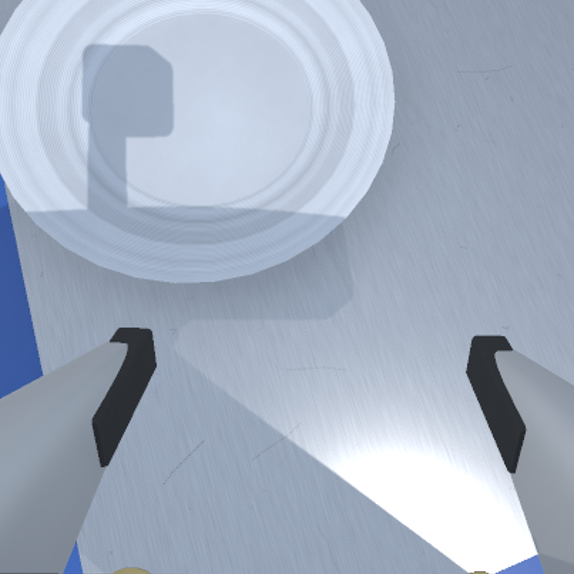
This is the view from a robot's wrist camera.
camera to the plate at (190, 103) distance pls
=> 9.5 inches
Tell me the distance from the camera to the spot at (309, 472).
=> 8.6 inches
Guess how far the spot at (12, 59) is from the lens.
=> 9.0 inches
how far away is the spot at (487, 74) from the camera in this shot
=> 9.9 inches
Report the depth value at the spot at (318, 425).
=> 8.8 inches
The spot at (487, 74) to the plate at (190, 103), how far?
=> 6.2 inches
